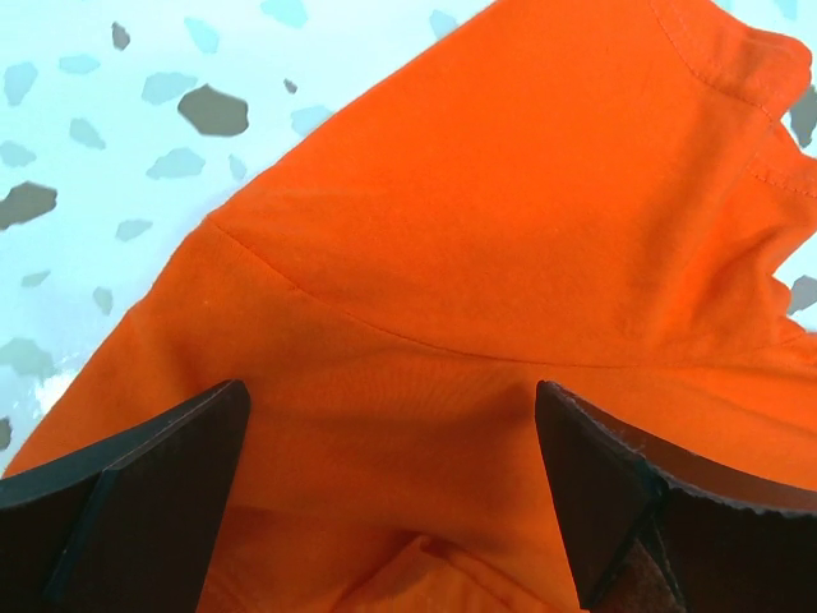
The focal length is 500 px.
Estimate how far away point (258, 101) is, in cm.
15.8
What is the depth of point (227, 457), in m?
0.131
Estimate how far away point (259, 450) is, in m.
0.147
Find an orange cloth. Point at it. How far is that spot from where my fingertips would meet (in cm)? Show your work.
Where the fingertips would meet: at (389, 393), depth ≈ 14.8 cm
Orange cloth: at (568, 201), depth ≈ 16.9 cm
Ahead = object depth - fingertip depth = 16.9 - 14.8 = 2.1 cm
Right of the fingertips ≈ 6.0 cm
Down from the fingertips ≈ -6.2 cm
Total distance = sqrt(ahead^2 + right^2 + down^2) = sqrt(2.1^2 + 6.0^2 + (-6.2)^2) = 8.9 cm
